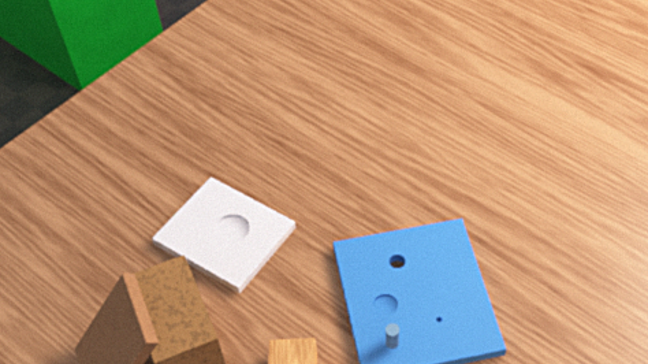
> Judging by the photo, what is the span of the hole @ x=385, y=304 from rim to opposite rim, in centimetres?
around 2 cm
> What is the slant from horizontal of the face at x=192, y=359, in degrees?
around 90 deg
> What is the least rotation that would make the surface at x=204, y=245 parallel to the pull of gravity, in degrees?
around 90 deg
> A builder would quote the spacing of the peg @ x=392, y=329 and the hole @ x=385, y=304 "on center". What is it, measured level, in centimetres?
around 4 cm
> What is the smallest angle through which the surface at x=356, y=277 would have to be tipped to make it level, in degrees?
around 0 deg
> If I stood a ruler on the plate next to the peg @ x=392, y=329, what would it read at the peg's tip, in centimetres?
around 2 cm
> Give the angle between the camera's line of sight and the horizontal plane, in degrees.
around 51 deg
